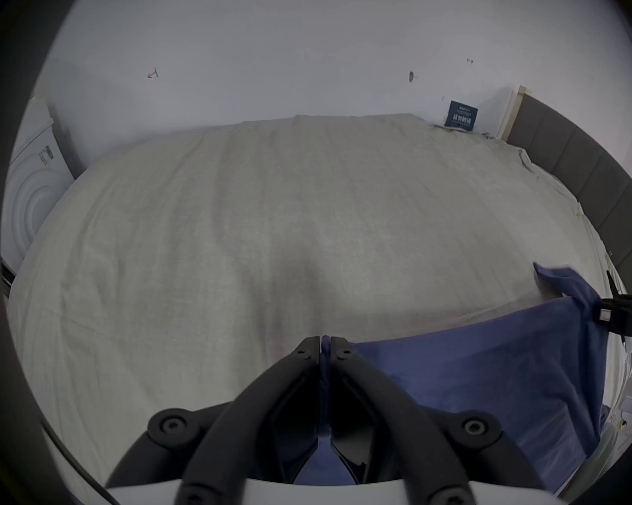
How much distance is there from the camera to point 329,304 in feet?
0.737

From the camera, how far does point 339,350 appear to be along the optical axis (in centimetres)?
9.3

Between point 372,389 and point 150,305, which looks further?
point 150,305

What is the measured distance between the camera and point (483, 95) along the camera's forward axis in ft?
1.930

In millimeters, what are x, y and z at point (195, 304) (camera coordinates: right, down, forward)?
(-139, 61, 217)

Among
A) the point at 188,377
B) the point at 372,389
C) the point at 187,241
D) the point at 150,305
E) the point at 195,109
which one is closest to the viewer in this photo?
the point at 372,389

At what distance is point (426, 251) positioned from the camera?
0.884 feet

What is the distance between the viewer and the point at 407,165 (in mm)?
415

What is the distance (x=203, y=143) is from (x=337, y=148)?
37.8cm

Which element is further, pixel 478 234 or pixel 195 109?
pixel 195 109

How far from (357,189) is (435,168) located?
0.763 ft

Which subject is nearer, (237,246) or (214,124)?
(237,246)

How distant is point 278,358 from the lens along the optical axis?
18.9 cm

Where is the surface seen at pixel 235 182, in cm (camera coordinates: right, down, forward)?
(-14.9, -12.8, 36.1)

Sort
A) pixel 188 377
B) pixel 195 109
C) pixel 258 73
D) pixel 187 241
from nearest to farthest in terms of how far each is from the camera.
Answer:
1. pixel 188 377
2. pixel 187 241
3. pixel 258 73
4. pixel 195 109

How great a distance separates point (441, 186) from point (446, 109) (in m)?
0.653

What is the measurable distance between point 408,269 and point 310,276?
0.124 meters

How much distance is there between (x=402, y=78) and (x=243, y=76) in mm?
585

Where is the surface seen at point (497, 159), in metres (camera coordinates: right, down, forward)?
(0.621, -0.319, 0.506)

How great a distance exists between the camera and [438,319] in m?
0.212

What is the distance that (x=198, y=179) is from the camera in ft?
1.223

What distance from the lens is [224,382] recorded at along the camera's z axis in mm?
171

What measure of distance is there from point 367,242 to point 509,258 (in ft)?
0.846
